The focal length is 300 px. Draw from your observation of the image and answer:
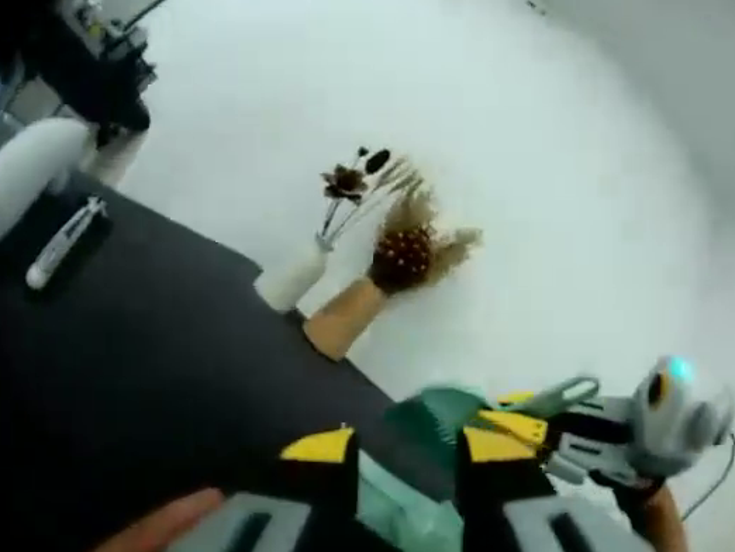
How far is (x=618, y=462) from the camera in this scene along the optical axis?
10.8cm

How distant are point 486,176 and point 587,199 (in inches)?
13.01

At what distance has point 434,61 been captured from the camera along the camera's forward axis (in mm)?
706

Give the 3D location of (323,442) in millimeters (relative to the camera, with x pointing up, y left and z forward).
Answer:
(-57, 17, 90)

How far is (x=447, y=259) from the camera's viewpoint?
54.9cm

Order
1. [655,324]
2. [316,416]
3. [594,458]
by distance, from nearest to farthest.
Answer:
[594,458] → [316,416] → [655,324]

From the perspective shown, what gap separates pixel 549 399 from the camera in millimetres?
165

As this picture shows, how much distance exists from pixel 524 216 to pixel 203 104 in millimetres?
974

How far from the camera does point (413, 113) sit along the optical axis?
0.679 metres

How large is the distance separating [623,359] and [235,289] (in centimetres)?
96.1

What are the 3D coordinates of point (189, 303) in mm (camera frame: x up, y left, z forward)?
(-21, 155, 221)

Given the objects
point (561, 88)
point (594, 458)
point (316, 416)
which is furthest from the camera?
point (561, 88)

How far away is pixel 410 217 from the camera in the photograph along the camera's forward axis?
54.9cm

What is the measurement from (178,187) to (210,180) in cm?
11.0

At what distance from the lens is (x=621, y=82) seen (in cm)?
73.6

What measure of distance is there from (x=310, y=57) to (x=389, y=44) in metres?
0.244

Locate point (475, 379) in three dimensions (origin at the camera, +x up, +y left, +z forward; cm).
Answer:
(-23.2, -23.7, 60.0)

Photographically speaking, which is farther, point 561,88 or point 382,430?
point 561,88

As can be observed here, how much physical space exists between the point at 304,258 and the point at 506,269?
44.9 cm

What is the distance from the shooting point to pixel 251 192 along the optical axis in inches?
25.90

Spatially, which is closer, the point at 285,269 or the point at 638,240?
the point at 285,269

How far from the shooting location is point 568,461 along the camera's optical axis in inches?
5.06

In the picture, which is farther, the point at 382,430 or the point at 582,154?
the point at 582,154
